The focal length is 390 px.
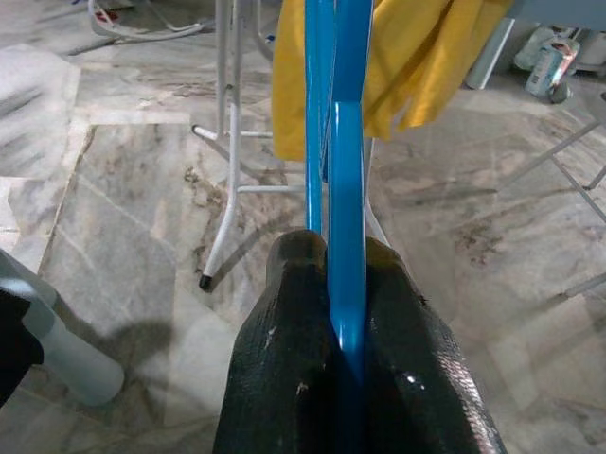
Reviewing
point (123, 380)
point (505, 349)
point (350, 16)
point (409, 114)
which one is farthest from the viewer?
point (505, 349)

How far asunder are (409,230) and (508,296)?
0.311 metres

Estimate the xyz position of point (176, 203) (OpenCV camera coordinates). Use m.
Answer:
(-0.346, -0.056, 1.029)

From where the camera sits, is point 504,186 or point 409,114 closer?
point 409,114

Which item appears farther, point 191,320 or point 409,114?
point 191,320

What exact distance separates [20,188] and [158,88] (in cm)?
56.8

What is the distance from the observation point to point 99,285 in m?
0.861

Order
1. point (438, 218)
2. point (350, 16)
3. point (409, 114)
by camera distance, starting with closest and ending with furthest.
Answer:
point (350, 16) → point (409, 114) → point (438, 218)

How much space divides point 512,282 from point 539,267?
0.396 ft

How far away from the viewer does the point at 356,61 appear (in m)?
0.068

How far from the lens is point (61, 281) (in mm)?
855

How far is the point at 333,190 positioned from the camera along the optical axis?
6.8 cm

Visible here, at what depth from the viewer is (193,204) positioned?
3.396ft

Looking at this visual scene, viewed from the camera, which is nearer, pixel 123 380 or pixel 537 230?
pixel 123 380

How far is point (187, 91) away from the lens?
4.455 ft

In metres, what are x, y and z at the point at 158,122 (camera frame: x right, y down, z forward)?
(-0.470, -0.327, 1.226)

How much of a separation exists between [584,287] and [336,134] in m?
1.254

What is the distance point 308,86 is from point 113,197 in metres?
1.003

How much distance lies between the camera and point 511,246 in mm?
1134

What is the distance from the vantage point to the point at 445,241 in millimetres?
1096

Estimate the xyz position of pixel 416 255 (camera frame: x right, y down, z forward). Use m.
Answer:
(0.300, 0.085, 1.045)

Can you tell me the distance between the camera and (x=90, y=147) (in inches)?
43.94

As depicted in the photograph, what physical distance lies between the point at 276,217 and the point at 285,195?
86mm
